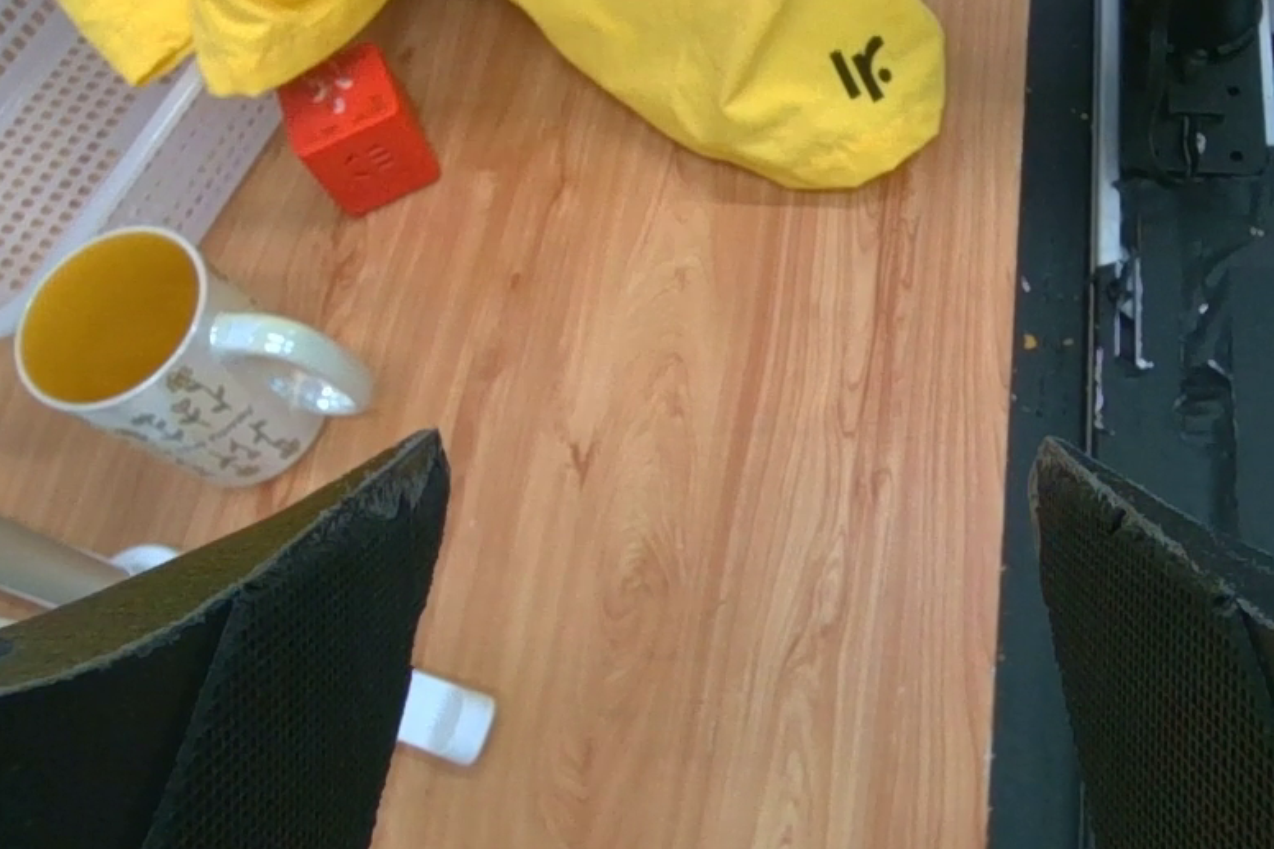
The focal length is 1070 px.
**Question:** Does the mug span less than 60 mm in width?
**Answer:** no

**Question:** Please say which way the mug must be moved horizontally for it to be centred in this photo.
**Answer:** right

